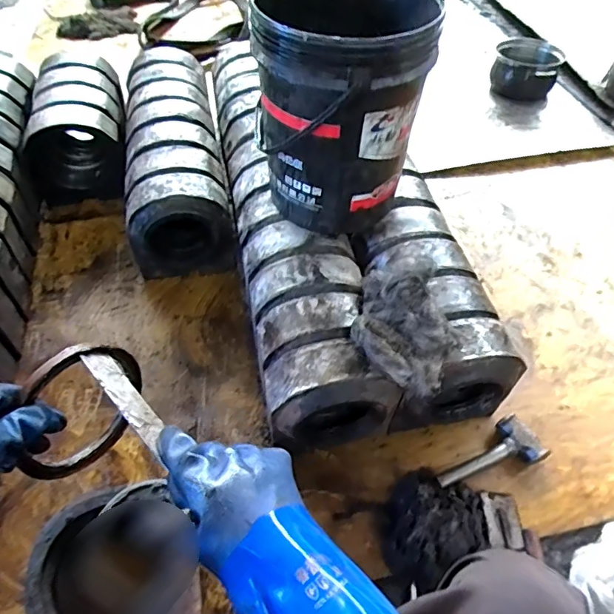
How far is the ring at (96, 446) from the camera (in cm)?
54.5
